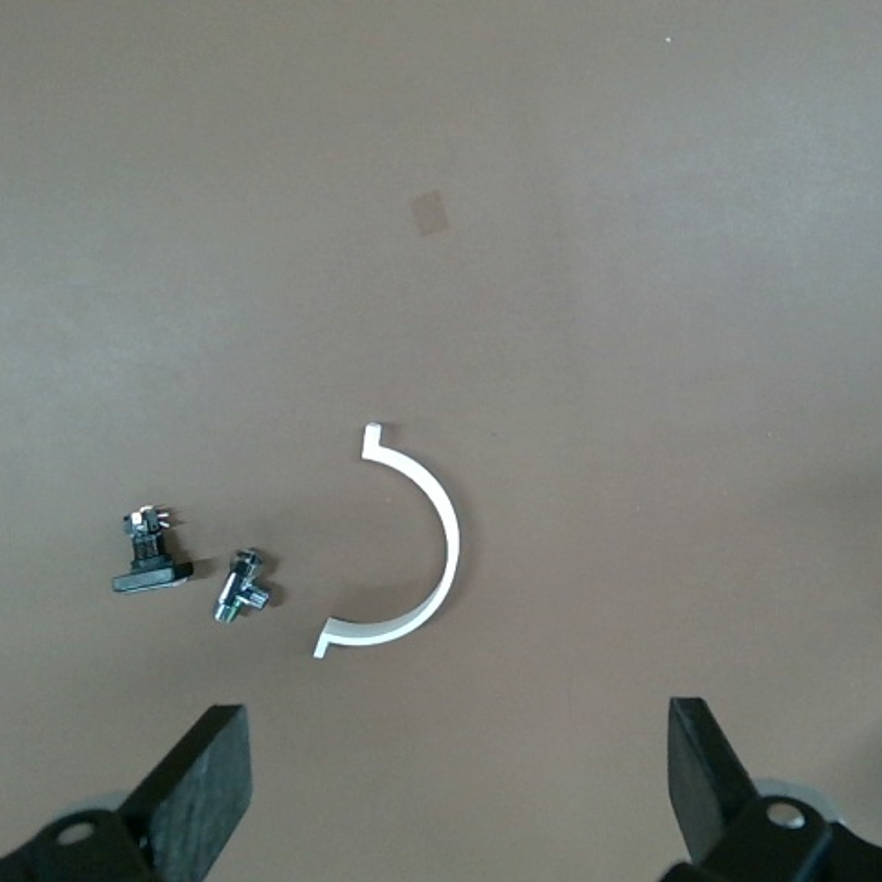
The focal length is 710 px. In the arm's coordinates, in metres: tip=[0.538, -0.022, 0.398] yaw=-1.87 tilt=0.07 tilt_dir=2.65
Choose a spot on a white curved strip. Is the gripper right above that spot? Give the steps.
White curved strip: at (340, 633)
Where the gripper would land: (501, 446)
Error right in the image ≈ -0.130 m
Error up in the image ≈ -0.146 m
Image right, in the arm's axes = (cos(yaw), sin(yaw)) = (cos(-1.87), sin(-1.87)) = (-0.295, -0.956)
Image up, in the arm's axes = (-sin(yaw), cos(yaw)) = (0.956, -0.295)
Move = error right × image right + error up × image up = -0.130 × (-0.295, -0.956) + (-0.146) × (0.956, -0.295) = (-0.101, 0.167) m
Goal = tip + move = (0.538, -0.022) + (-0.101, 0.167) = (0.437, 0.145) m
Distance to move = √((-0.101)² + 0.167²) = 0.195 m
Lined up (within 0.02 m)? 0.195 ≥ 0.02, so no
